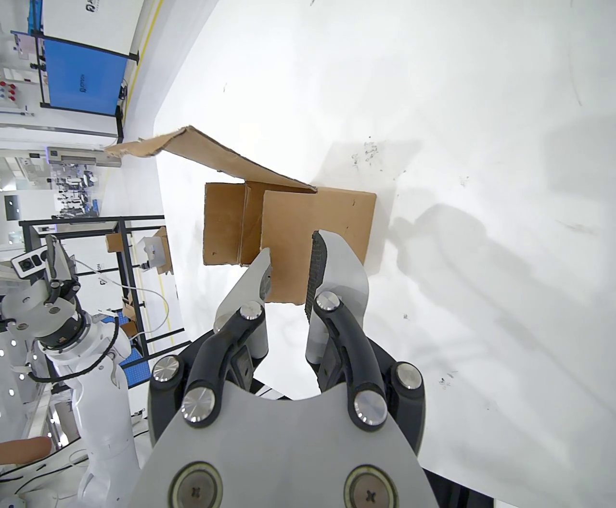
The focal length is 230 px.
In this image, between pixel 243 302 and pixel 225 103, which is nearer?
pixel 243 302

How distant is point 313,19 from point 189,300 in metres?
0.57

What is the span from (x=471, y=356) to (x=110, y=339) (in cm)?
47.7

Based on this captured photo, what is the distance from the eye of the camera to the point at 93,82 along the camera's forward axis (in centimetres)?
259.2

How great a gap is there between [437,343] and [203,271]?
17.06 inches

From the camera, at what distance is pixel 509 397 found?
14.0 centimetres

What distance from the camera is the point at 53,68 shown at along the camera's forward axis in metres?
2.24

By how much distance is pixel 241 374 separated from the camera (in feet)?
0.25

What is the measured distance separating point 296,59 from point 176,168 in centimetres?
39.3

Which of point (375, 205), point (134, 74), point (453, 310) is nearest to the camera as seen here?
point (453, 310)

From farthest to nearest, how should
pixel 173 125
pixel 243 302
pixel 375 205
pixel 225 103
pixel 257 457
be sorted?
pixel 173 125, pixel 225 103, pixel 375 205, pixel 243 302, pixel 257 457

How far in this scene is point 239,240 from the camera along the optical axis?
0.647 feet

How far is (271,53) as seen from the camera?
0.27 metres

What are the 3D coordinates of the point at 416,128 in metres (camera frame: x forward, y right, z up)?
(0.167, 0.091, 0.086)

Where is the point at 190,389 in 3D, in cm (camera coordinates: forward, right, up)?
(6.1, -2.7, -3.9)

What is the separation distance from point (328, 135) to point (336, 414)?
0.738 feet

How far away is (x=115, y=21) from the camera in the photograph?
2.15 meters

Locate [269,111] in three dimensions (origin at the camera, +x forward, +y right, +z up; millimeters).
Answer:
(282, -30, 161)

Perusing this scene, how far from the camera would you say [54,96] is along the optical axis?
2561 mm

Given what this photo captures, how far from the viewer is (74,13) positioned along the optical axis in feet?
6.28

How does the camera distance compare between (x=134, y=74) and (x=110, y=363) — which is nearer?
(x=110, y=363)

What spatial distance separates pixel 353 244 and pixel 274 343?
21.1 cm

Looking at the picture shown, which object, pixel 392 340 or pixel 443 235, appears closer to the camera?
pixel 443 235
